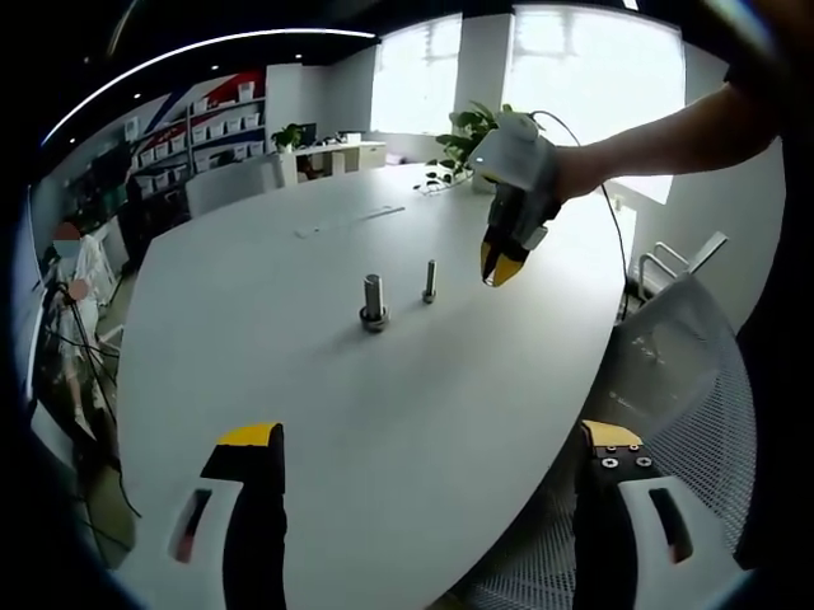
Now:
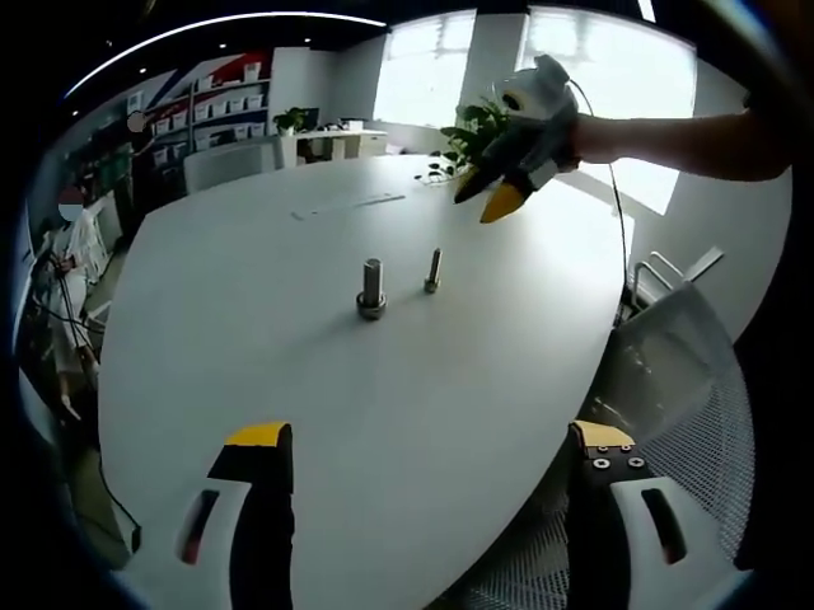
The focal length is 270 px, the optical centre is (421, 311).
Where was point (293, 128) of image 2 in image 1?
[291, 145]
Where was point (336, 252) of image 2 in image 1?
[339, 268]
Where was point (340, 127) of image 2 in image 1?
[338, 141]
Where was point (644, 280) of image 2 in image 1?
[649, 271]
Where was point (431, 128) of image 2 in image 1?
[428, 136]
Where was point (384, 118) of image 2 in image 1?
[381, 129]
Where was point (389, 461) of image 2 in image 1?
[395, 467]
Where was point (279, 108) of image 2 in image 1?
[276, 126]
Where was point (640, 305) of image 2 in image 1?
[646, 296]
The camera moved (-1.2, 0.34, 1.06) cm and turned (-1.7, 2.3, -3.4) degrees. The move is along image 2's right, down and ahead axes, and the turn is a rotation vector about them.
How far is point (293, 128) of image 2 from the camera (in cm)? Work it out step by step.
In image 1: (291, 145)
Lens distortion: too large to triangulate
Depth ≈ 240.9 cm
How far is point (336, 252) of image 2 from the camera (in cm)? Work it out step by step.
In image 1: (339, 268)
Lens distortion: small
Without the rotation = (339, 268) rotated by (1.7, -2.3, 3.4) degrees = (330, 254)
Parallax in x = 330 − 336 = -6 px, too small to triangulate
Depth ≈ 40.9 cm
